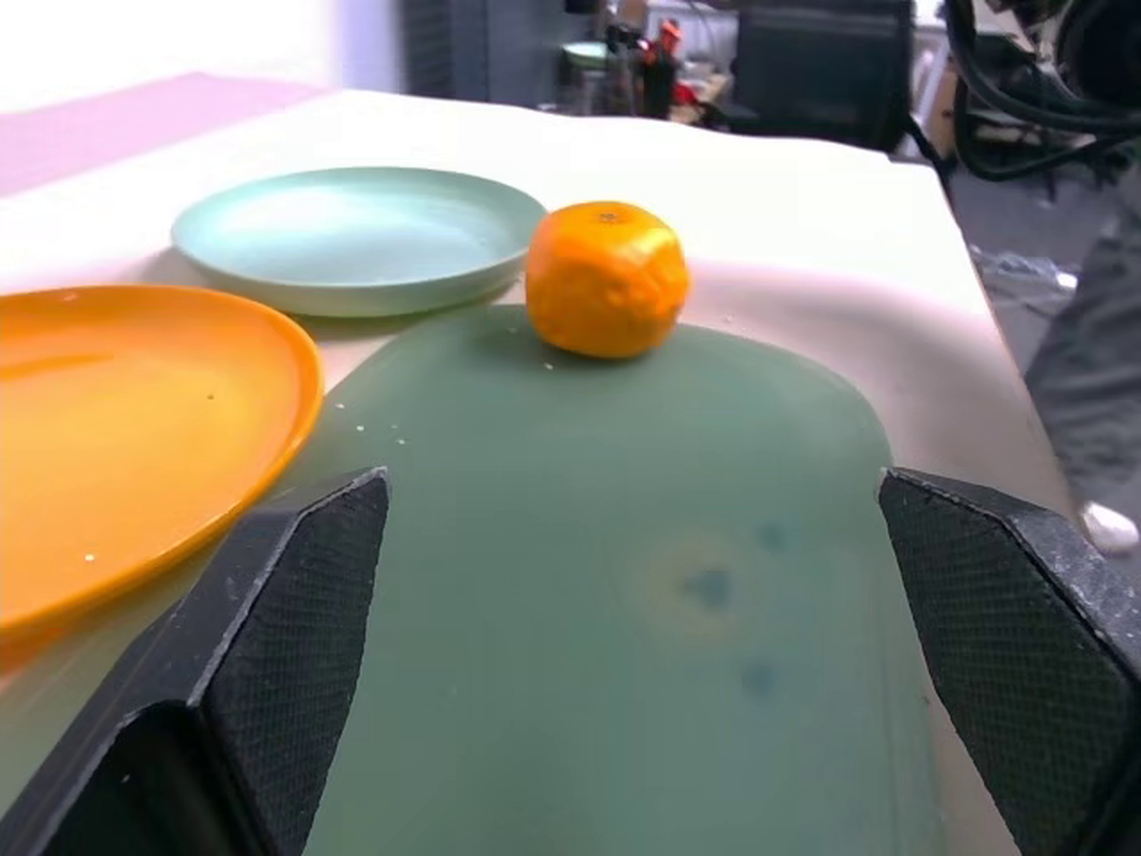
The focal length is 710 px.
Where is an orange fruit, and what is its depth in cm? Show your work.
Location: (608, 275)
Edge pixels: (526, 279), (689, 279)
Apparent size = 689 − 526 = 163 px
Actual size ≈ 6.6 cm
Distance = focal length × actual size ÷ apparent size = 710 × 6.6 ÷ 163 = 28.7 cm
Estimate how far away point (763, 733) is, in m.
0.164
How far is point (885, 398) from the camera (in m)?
0.290
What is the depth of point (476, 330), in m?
0.317
